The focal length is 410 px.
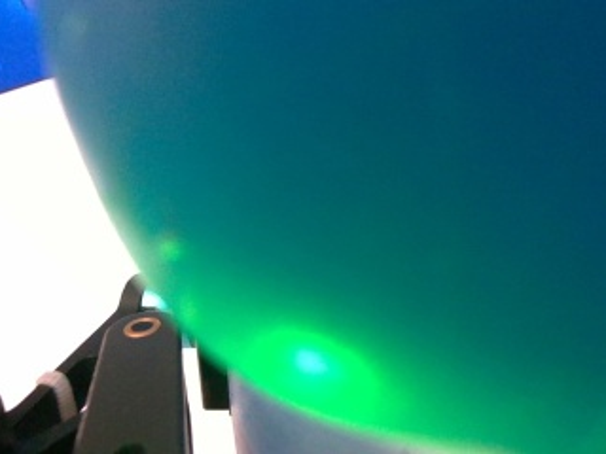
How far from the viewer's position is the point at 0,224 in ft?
0.70

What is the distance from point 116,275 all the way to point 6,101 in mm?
202

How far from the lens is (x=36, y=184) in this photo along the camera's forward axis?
234 mm

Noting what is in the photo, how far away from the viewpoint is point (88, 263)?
19.5 centimetres

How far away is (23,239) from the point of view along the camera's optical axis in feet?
0.67

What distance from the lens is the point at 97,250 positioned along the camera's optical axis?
0.660ft

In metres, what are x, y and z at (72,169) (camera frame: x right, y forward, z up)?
(-0.136, 0.242, 0.034)

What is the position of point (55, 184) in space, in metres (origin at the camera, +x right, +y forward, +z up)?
(-0.141, 0.234, 0.024)

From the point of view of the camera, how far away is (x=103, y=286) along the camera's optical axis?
18.6 centimetres

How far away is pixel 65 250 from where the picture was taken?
0.660 feet

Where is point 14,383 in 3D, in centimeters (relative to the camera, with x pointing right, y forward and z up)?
(-10.9, 15.5, -5.9)

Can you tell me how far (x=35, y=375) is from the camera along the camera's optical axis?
158 mm

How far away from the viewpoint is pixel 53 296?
0.18 m
